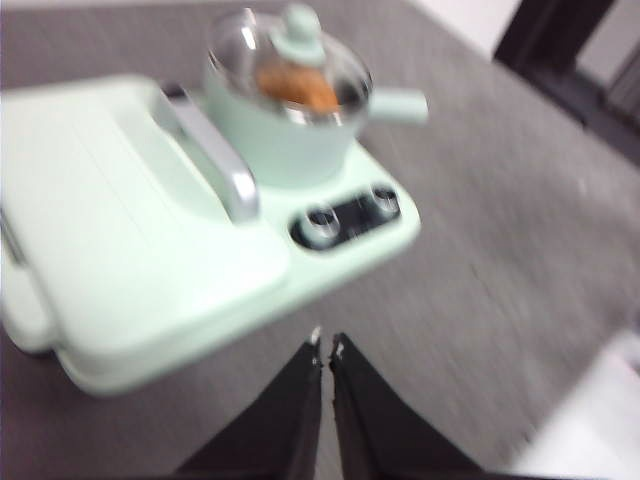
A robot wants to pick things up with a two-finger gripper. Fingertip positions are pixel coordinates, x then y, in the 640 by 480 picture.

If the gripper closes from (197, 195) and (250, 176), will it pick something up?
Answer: Yes

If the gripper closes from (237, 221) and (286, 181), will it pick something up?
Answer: No

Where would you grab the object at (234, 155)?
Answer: [[181, 186], [263, 181]]

